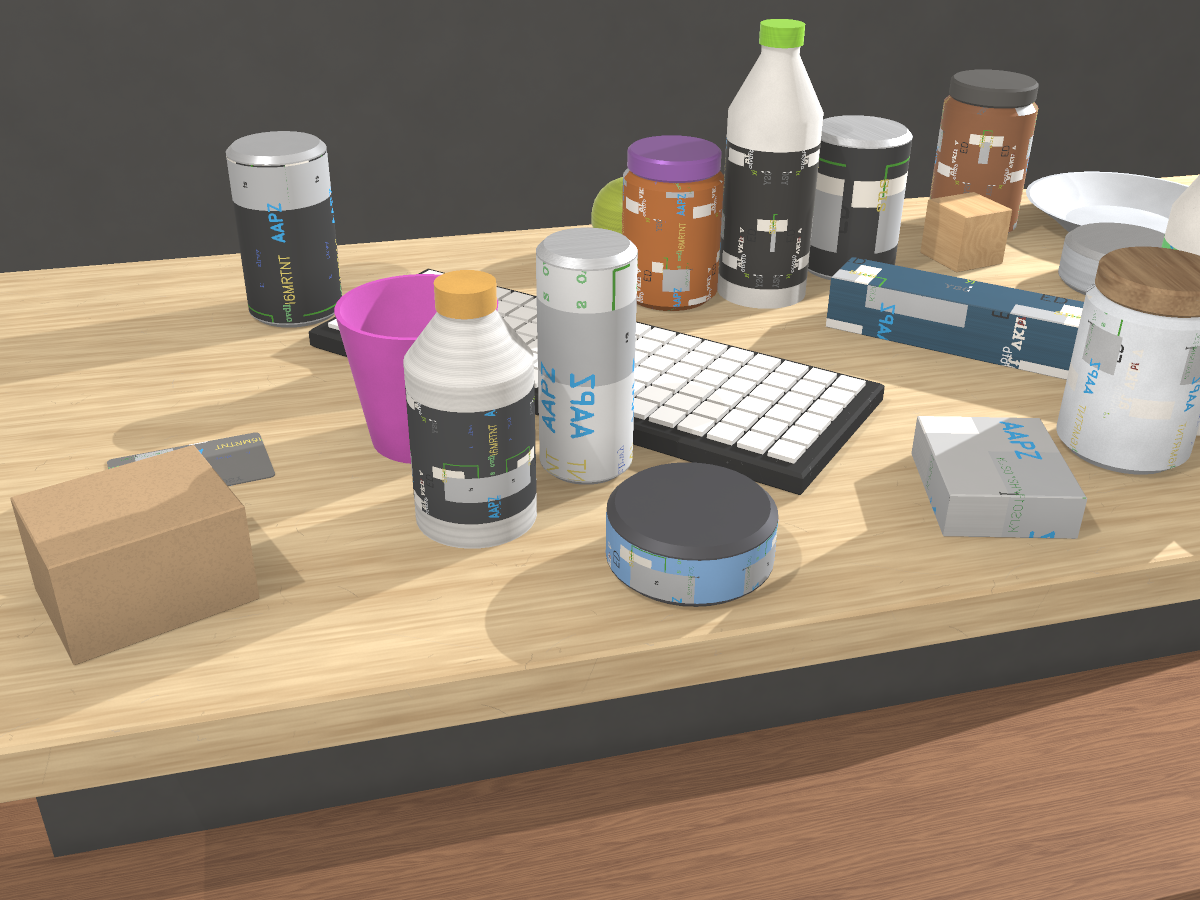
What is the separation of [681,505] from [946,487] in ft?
0.47

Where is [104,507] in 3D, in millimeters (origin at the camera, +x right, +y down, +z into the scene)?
(-227, 26, 567)

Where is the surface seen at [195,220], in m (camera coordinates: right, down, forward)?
(-0.372, -0.211, 1.137)

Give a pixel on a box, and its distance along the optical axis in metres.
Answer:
(996, 478), 0.650 metres

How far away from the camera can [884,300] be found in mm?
843

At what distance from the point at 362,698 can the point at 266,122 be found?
0.72 metres

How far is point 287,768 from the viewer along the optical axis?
58.52 inches

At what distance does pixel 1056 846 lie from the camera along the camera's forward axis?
4.893 ft

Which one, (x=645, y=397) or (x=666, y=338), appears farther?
(x=666, y=338)

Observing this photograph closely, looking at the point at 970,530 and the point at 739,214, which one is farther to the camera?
the point at 739,214

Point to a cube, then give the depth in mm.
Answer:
[965, 231], 947 mm

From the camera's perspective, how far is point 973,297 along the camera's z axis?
0.82 m

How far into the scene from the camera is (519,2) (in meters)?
1.11

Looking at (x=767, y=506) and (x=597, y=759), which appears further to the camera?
(x=597, y=759)

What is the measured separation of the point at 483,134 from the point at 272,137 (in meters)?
0.35

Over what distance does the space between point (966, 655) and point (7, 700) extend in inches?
54.82

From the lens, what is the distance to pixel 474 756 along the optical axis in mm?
1553

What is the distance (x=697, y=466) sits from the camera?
2.102 feet

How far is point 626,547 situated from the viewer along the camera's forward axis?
1.943 ft
